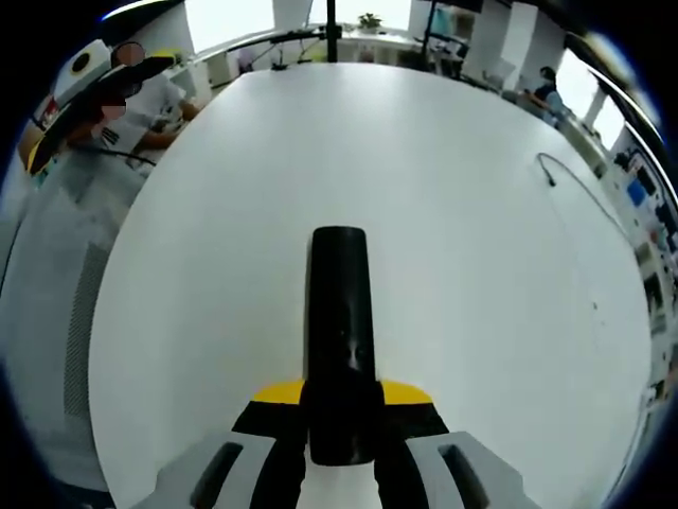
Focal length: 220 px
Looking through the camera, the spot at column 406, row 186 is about 7.5 inches away.
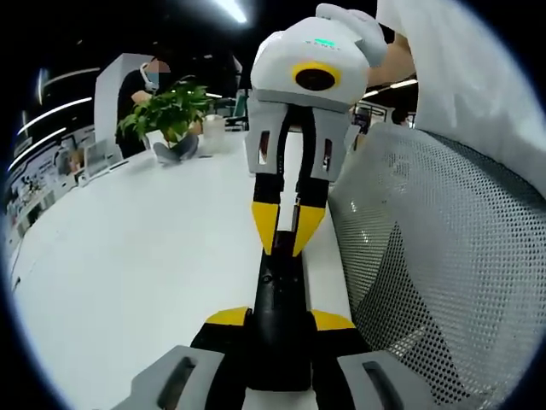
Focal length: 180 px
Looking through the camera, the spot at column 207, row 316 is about 4.7 inches away.
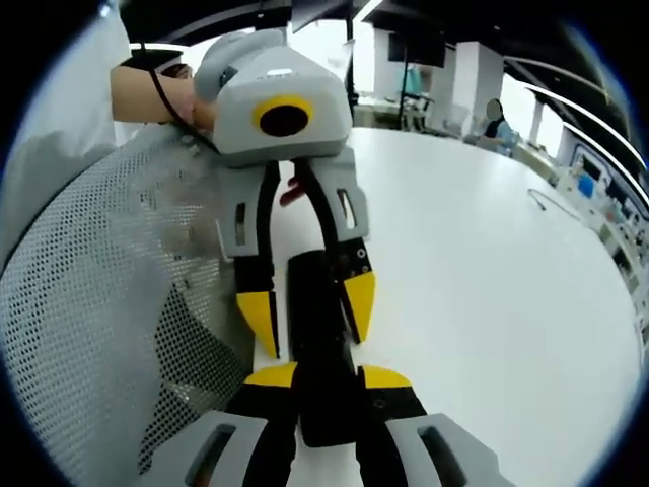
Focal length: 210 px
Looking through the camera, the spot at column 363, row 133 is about 22.2 inches away.
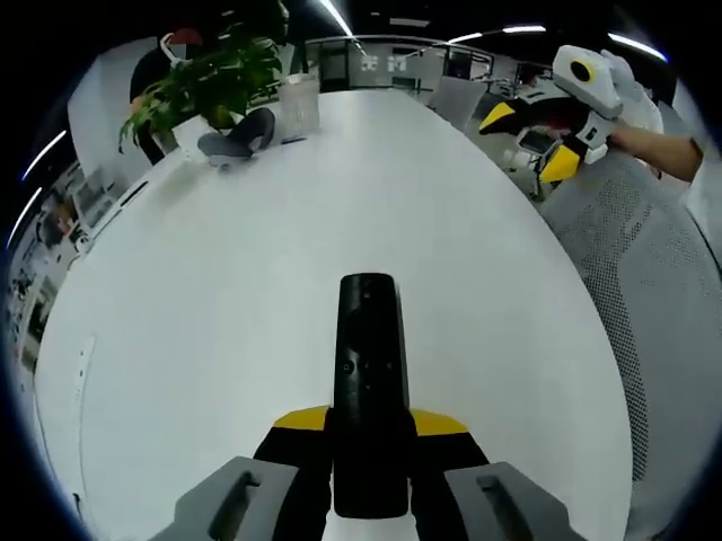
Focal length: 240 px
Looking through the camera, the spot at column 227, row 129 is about 13.4 inches away.
